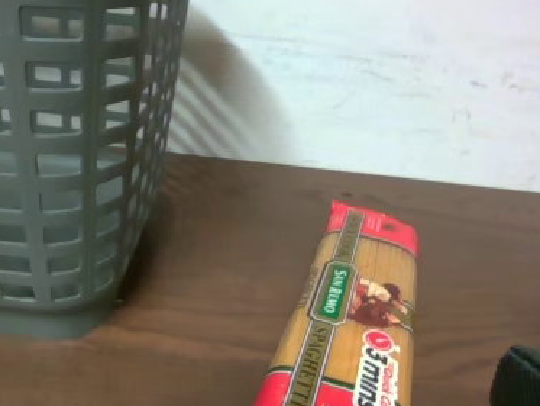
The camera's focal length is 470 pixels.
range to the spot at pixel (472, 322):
39.9 cm.
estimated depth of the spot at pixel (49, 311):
27.7 cm.
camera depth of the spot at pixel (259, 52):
56.7 cm.
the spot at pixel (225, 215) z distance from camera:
49.4 cm.
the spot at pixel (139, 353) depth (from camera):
31.0 cm.
